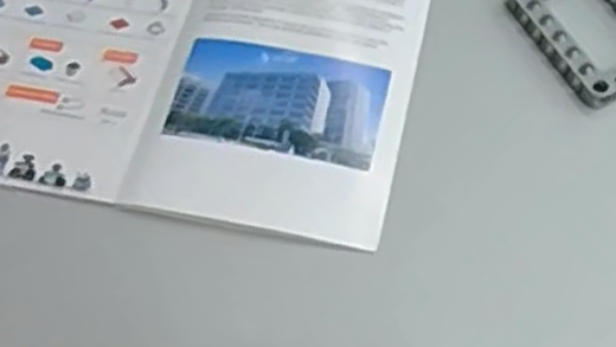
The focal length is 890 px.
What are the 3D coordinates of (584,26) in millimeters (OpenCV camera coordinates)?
(121, -64, 382)

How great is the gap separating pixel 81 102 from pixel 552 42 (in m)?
0.21

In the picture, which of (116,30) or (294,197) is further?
(116,30)

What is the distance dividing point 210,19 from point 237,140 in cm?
6.3

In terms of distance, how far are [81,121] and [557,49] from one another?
0.21 meters

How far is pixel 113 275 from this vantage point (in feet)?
1.28

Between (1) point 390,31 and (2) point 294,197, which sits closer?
(2) point 294,197

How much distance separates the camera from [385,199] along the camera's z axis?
357 millimetres

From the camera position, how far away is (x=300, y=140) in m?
0.37

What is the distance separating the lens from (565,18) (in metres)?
0.39

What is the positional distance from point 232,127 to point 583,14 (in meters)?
0.16

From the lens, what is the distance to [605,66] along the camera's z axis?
1.207 ft

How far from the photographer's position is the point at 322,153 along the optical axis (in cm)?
36.6

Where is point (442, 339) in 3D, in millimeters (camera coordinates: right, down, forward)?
(53, 65, 351)

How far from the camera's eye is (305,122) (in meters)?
0.37

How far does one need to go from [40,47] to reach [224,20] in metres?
0.09

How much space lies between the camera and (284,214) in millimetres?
356

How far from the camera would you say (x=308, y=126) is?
372mm

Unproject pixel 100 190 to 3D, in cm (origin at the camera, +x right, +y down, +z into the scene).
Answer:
(-8.6, 0.7, 37.2)

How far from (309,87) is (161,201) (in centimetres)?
7.9
